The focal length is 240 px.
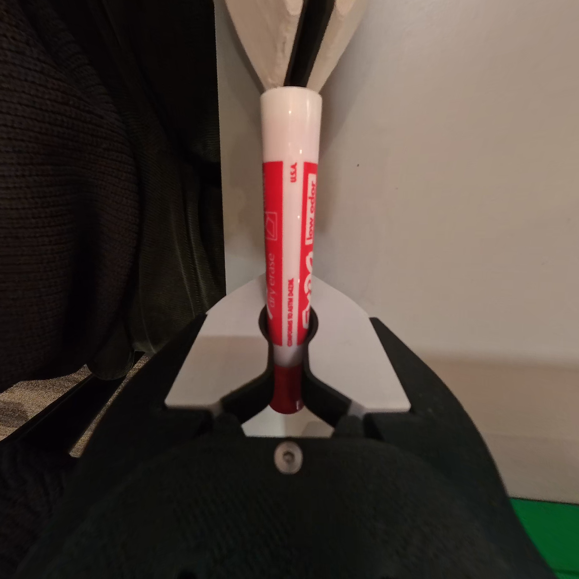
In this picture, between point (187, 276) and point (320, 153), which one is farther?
point (187, 276)

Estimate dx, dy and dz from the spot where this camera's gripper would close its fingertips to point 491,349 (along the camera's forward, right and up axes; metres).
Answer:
(0.032, 0.148, -0.051)

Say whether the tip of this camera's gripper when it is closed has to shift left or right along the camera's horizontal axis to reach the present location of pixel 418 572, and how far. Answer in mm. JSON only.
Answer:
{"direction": "right", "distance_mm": 20}

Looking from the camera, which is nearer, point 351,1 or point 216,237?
point 351,1

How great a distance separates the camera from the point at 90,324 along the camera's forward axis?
222 millimetres

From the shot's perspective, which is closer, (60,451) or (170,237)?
(170,237)

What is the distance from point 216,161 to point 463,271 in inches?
9.45

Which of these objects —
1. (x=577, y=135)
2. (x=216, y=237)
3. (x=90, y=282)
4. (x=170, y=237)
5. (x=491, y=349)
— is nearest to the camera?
(x=577, y=135)

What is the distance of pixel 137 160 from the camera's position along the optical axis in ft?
0.682

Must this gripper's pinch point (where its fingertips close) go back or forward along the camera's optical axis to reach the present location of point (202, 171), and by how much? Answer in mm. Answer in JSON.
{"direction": "forward", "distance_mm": 104}

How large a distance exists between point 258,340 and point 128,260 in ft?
0.634

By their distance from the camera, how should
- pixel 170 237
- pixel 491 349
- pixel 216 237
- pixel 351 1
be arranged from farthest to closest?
pixel 216 237
pixel 170 237
pixel 491 349
pixel 351 1

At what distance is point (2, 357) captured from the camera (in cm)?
16.3

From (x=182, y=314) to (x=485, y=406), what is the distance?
0.932ft

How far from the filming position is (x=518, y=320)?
0.169m

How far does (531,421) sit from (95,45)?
17.67 inches

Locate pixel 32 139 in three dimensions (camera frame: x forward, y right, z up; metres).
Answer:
(0.144, -0.152, 0.089)

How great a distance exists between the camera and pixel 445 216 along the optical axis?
0.502 feet

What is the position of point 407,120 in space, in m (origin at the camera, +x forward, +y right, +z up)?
(0.139, 0.068, 0.097)

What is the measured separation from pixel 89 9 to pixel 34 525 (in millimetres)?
352

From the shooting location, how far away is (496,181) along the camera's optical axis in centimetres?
14.4

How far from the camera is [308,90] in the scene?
0.066 meters

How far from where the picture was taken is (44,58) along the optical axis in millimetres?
142

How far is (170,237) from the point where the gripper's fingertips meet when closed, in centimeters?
15.3

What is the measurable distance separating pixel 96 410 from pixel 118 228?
26.7cm

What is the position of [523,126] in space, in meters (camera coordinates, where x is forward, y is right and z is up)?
(0.134, 0.129, 0.090)

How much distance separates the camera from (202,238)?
254 millimetres
